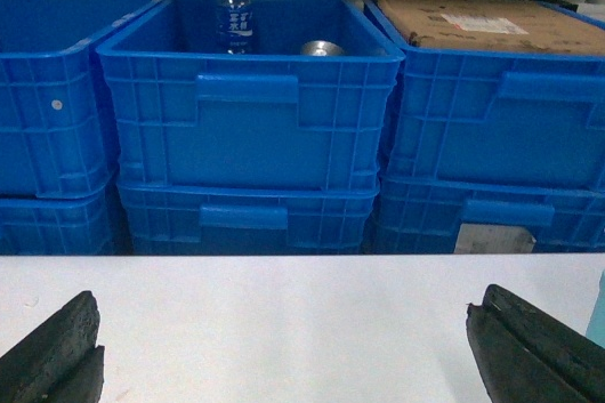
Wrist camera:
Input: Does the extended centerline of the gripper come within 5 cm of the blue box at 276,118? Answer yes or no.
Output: no
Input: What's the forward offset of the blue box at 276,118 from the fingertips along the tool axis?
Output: 383 mm
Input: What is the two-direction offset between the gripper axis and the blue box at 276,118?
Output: right: 22 mm, down: 109 mm
